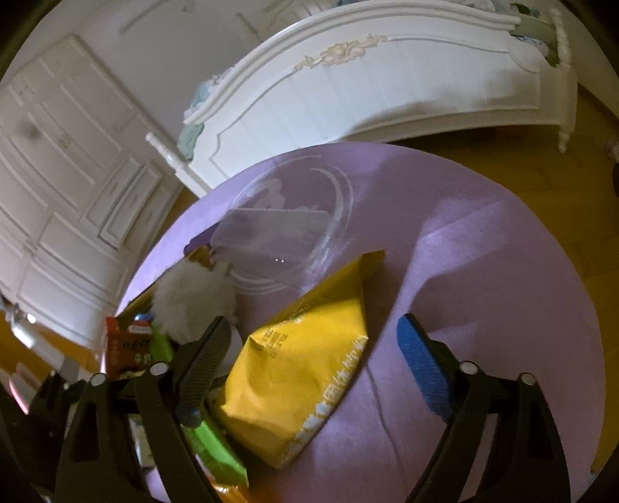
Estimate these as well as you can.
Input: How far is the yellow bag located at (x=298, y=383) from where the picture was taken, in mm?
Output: 113 mm
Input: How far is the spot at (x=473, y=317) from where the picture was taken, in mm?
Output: 103 mm
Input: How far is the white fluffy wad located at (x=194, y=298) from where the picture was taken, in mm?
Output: 155 mm
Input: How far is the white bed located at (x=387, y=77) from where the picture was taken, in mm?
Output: 628 mm
